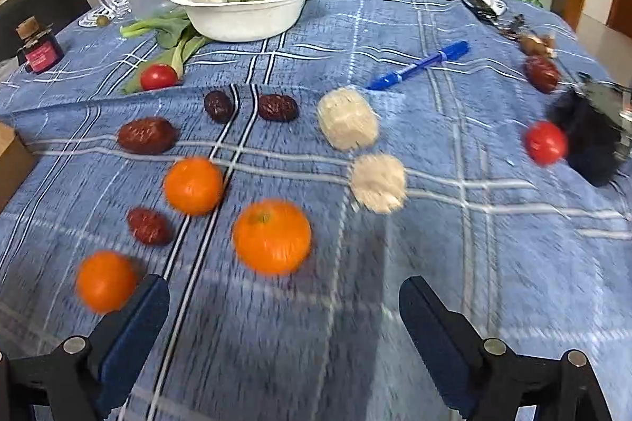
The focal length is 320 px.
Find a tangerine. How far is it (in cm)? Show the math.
Position in the image: (271, 233)
Edge pixels: (232, 236), (310, 236)
Apparent span = 310 - 232 = 78 px
Real span ≈ 3.6 cm
Distance = focal length × real span / apparent span = 320 × 3.6 / 78 = 14.8 cm
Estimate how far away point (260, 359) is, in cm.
12.9
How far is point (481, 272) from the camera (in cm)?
13.7
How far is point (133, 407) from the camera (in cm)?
11.6
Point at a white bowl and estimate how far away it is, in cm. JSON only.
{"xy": [251, 21], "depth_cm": 26.7}
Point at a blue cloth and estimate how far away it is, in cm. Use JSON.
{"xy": [283, 392], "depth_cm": 11.8}
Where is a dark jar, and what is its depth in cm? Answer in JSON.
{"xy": [43, 52], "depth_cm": 35.9}
